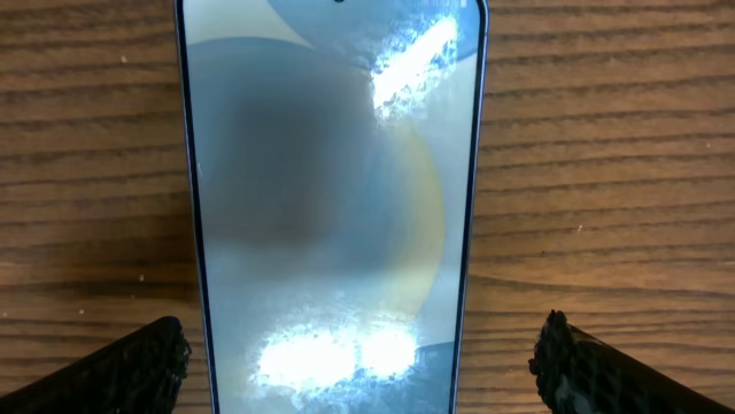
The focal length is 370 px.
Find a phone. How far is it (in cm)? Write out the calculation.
Location: (333, 84)
Edge pixels: (193, 207), (471, 207)
Size in pixels = 471 - 193 = 278 px
Actual size ~ 7.7 cm
Distance from the camera = focal length * actual size / size in pixels = 370 * 7.7 / 278 = 10.2 cm
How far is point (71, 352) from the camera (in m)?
0.11
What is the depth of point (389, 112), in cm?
9.8
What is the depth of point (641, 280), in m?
0.13
